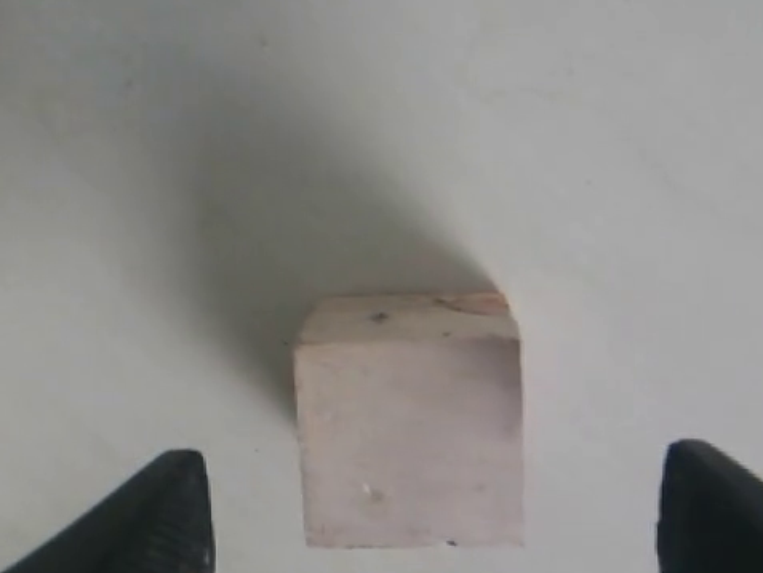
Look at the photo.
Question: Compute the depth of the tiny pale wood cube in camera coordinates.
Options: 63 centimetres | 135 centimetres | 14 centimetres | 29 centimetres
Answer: 14 centimetres

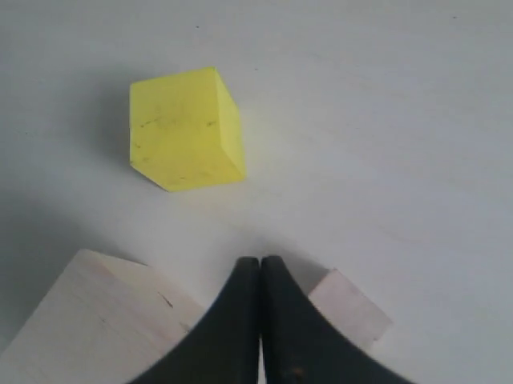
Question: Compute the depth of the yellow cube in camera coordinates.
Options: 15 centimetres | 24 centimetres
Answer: 24 centimetres

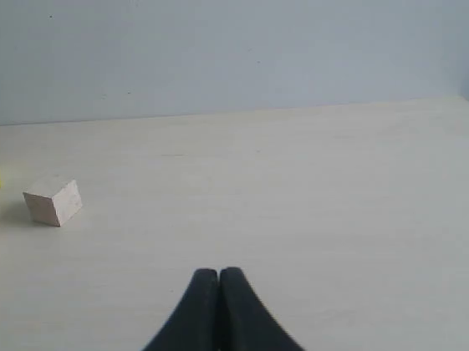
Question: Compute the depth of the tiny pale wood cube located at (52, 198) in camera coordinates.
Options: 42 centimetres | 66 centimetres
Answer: 42 centimetres

